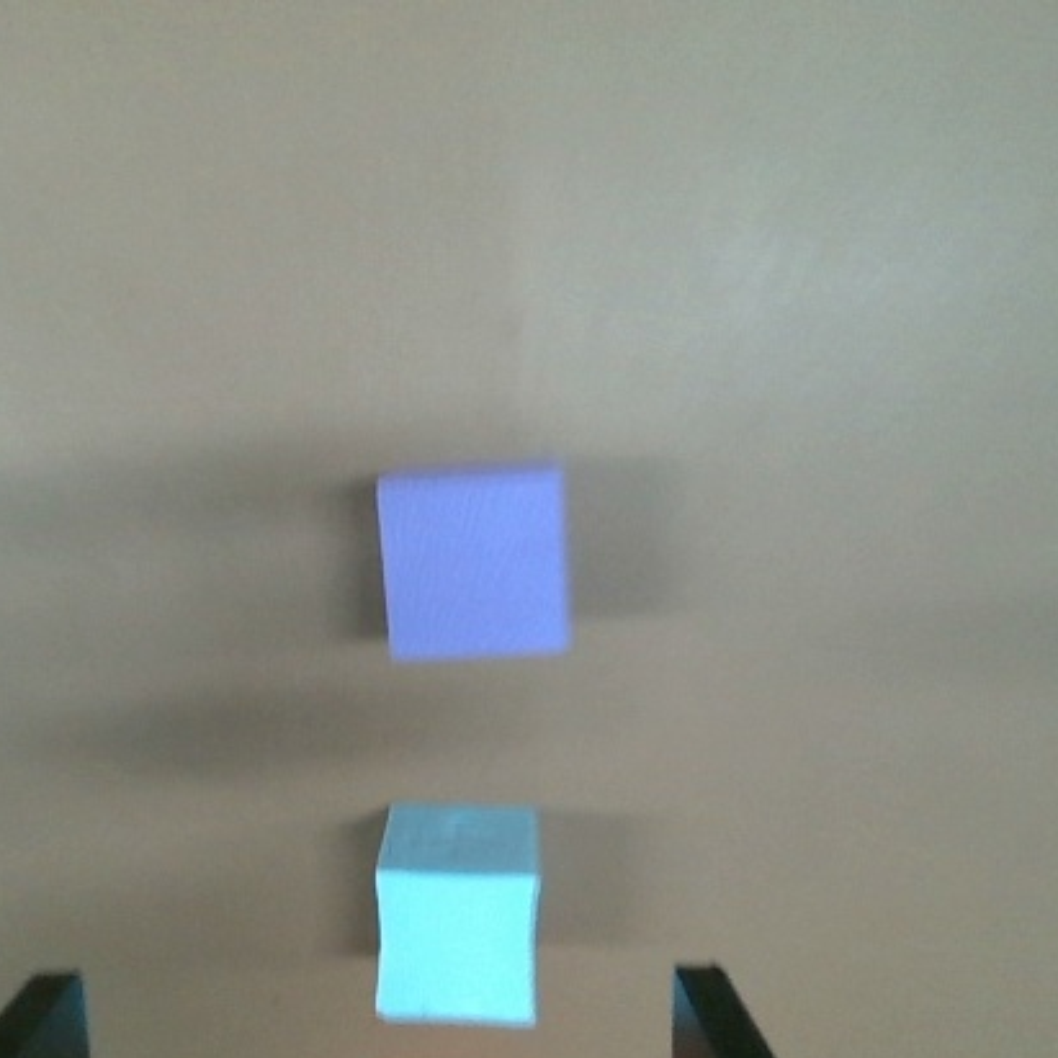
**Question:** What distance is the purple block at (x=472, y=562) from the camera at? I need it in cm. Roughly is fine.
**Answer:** around 33 centimeters

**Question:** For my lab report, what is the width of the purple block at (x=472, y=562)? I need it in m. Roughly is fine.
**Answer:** around 0.06 meters

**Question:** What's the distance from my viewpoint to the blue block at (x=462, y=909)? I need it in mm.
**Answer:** around 359 millimeters

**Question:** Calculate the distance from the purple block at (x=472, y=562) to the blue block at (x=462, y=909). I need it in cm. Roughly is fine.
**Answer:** around 13 centimeters

